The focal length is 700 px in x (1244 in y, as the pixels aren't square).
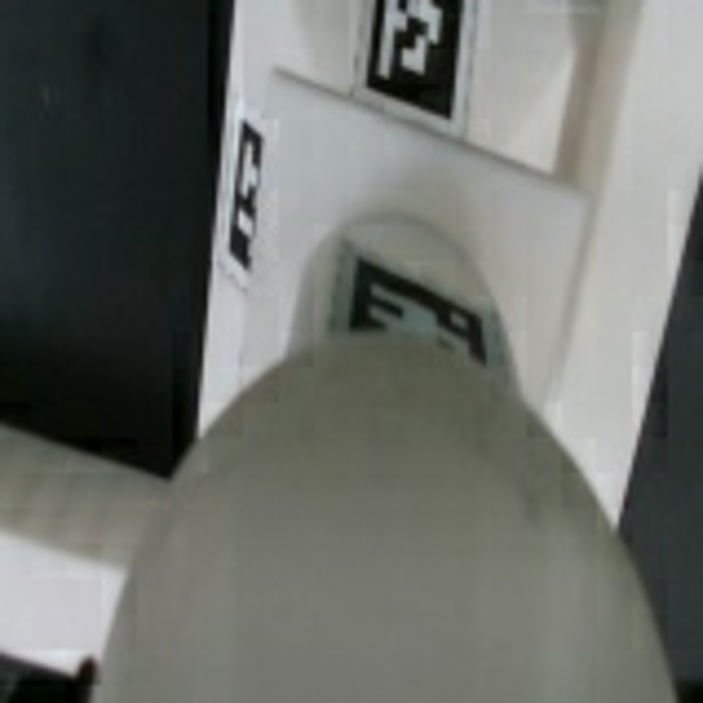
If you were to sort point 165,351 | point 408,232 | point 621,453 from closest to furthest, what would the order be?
point 408,232, point 621,453, point 165,351

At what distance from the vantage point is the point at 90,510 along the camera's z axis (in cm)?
19.1

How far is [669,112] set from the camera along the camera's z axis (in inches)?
5.90

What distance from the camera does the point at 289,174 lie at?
4.67 inches

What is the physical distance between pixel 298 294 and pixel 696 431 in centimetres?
13.5

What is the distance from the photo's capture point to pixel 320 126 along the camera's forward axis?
117 mm

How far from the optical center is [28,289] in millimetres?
190

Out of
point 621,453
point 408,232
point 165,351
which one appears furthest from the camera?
point 165,351

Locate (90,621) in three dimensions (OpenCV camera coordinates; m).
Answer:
(-0.067, 0.039, 0.176)

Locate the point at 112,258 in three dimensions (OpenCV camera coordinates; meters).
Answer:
(-0.065, -0.014, 0.188)

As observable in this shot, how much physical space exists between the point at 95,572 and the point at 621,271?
13.4cm

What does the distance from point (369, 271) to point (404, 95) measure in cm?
6.2

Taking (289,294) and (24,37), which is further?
(24,37)

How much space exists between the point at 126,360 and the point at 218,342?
33mm

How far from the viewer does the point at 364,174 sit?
11.8 cm

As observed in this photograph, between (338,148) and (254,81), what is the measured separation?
53 mm

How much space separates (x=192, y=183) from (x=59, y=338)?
4.7 centimetres

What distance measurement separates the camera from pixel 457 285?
0.108m

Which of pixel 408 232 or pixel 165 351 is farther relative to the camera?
pixel 165 351

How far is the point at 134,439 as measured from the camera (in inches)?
7.86

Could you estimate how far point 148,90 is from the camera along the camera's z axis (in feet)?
0.587

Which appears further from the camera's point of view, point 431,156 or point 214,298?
point 214,298

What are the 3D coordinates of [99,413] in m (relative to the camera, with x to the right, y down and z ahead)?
(-0.072, 0.010, 0.198)
